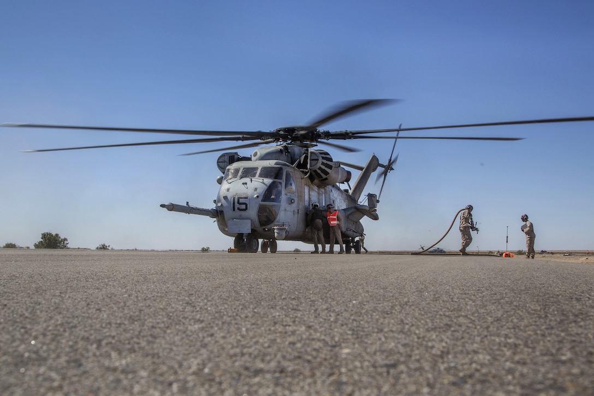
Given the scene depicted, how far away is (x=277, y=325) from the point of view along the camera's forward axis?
2123mm

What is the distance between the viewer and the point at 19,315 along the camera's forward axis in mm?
2242

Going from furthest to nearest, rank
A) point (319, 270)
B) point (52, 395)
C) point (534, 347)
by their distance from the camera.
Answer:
point (319, 270) > point (534, 347) > point (52, 395)

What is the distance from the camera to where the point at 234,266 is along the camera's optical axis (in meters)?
6.06

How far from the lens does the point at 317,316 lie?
235cm

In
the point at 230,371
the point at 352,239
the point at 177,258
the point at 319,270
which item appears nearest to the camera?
the point at 230,371

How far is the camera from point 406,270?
5801mm

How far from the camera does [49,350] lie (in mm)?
1609

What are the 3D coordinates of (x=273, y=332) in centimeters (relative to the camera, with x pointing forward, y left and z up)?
(196, 10, -57)

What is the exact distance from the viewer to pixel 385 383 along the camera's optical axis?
1332 millimetres

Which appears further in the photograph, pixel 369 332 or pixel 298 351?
pixel 369 332

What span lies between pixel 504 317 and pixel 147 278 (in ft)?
9.66

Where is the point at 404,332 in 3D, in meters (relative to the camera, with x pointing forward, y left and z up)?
(1.98, -0.46, -0.57)

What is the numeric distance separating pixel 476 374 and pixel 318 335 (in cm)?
69

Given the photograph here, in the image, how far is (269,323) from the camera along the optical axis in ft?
7.08

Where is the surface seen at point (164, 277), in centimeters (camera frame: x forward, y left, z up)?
(425, 120, -72)

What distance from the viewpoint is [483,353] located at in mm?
1651

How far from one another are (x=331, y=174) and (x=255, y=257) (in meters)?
7.77

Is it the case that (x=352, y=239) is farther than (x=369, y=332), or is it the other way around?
(x=352, y=239)

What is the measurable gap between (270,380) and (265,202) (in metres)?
12.8

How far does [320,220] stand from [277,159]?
2536mm

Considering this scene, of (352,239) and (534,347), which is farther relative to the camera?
(352,239)

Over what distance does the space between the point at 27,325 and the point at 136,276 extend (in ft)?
7.48
